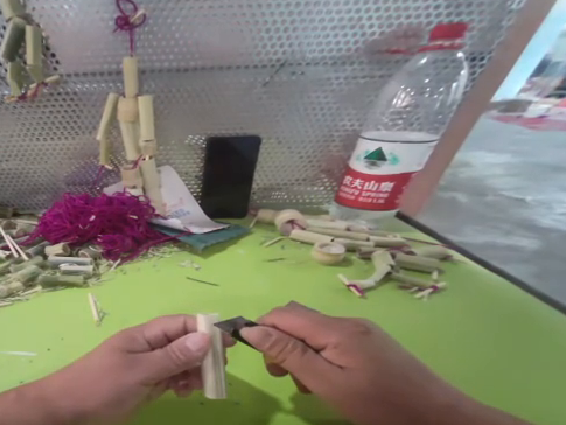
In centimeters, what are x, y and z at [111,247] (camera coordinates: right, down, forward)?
(-21.3, 5.3, 45.5)

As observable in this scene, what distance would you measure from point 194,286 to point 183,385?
0.668ft

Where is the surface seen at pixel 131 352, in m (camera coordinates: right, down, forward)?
(-0.090, 0.120, 0.216)

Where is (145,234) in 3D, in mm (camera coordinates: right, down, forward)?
(-181, 33, 504)

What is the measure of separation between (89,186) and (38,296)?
41.9 centimetres

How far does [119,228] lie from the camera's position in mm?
485

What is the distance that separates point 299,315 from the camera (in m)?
0.258

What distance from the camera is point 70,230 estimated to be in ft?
1.446

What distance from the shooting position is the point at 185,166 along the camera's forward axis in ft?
2.094

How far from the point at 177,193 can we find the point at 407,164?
313 mm

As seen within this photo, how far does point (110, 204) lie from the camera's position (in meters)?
0.481

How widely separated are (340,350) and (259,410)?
11.6 centimetres

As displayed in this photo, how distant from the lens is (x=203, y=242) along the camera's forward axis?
522 mm

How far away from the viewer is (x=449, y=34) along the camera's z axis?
1.891 ft

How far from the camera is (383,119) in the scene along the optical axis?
2.017ft

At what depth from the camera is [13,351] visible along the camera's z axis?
265 millimetres
